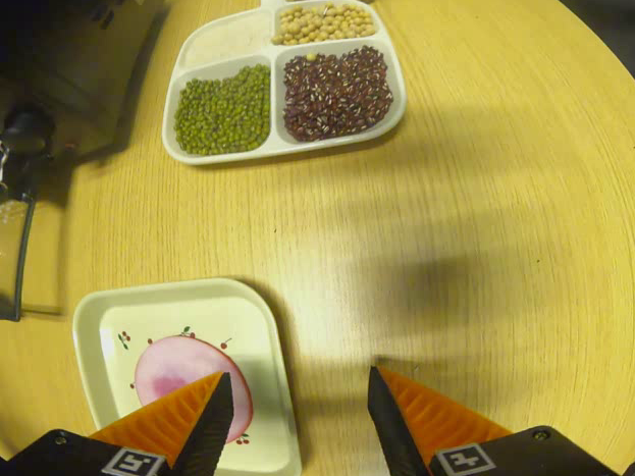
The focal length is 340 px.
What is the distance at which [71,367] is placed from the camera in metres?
0.187

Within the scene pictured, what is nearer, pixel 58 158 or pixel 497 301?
pixel 497 301

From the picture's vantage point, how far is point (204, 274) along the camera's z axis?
0.179 m

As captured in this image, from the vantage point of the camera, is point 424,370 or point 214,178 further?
point 214,178

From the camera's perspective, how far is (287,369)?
16.1cm

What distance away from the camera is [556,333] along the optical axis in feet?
0.453

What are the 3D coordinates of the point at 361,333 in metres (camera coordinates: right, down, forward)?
(0.023, 0.055, 0.158)

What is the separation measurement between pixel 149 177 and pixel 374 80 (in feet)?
0.541

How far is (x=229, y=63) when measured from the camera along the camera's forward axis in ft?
0.626

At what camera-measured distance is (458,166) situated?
0.548 feet

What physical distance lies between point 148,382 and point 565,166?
0.296m

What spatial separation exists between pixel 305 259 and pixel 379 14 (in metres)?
0.224

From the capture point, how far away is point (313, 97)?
177mm

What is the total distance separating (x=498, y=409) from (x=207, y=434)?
147 mm

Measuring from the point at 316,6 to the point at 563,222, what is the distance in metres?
0.240

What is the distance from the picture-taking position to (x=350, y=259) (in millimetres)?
167

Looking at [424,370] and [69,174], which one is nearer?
[424,370]

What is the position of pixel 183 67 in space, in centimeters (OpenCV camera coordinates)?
(-9.7, -14.5, 19.9)

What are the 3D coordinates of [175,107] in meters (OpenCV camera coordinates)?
(-0.095, -0.102, 0.193)

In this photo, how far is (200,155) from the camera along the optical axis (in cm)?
18.0

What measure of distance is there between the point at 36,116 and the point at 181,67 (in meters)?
0.114
